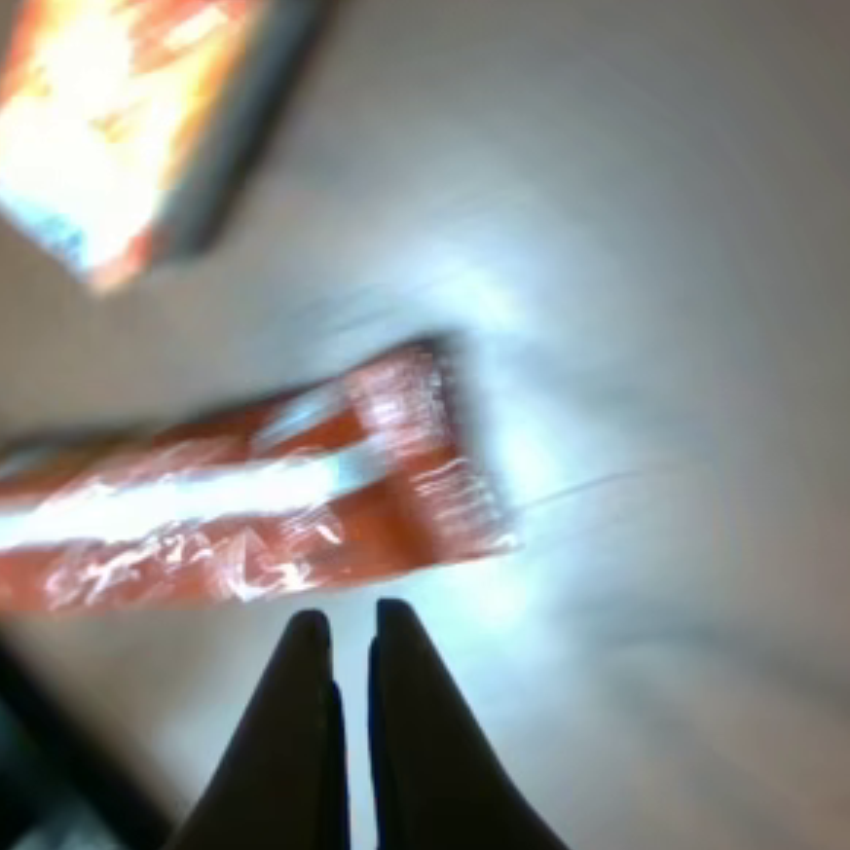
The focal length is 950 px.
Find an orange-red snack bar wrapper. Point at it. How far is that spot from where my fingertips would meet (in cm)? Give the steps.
Where the fingertips would meet: at (328, 686), depth ≈ 9.5 cm
Orange-red snack bar wrapper: at (316, 489), depth ≈ 21.2 cm
Forward = object depth - fingertip depth = 21.2 - 9.5 = 11.7 cm
Right of the fingertips ≈ -0.3 cm
Down from the fingertips ≈ -0.1 cm
Distance = √(forward² + right² + down²) = √(11.7² + (-0.3)² + (-0.1)²) = 11.7 cm
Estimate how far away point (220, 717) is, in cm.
26.7
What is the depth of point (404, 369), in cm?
20.6
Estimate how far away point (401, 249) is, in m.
0.204
